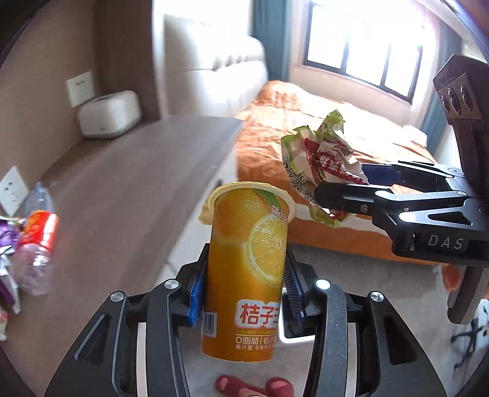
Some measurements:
How wide do my fingers need to spread to hold the orange drink cup? Answer in a sentence.
Answer: The width across the orange drink cup works out to 3.7 centimeters.
What's the distance to the orange drink cup from the camera position? Answer in a sentence.
Answer: Measured from the camera, the orange drink cup is 8.0 centimeters away.
The desk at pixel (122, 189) is how far from the camera? Answer in a sentence.
Answer: From the look of it, the desk is 22.3 centimeters from the camera.
